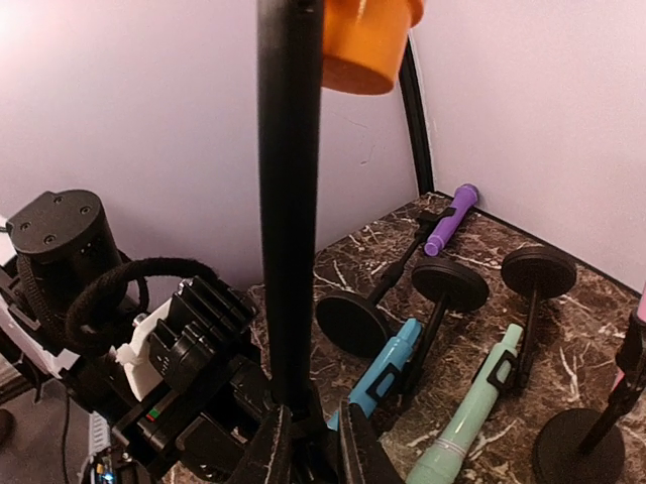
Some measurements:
Comparing point (x=237, y=240) and point (x=150, y=120), the more distant object is point (x=237, y=240).
Point (x=48, y=450) lies at a distance from point (x=508, y=466) of about 28 in.
Point (x=330, y=370) sits 18 in from the camera.
